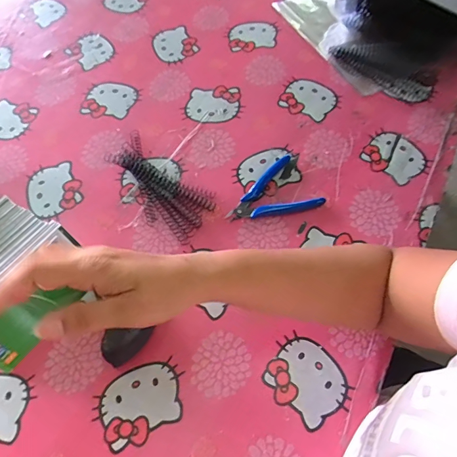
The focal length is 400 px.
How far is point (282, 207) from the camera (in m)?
0.512
